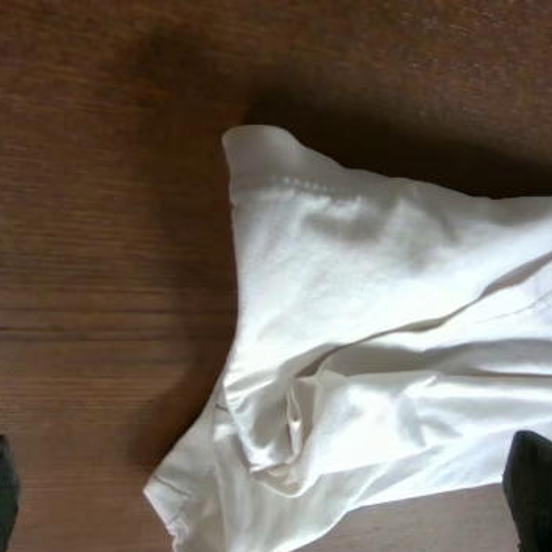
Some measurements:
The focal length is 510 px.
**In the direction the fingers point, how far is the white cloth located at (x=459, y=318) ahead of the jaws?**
~8.9 cm.

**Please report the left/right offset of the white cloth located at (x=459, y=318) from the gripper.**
7.1 cm right.

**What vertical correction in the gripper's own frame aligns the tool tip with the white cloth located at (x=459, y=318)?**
2.0 cm down.

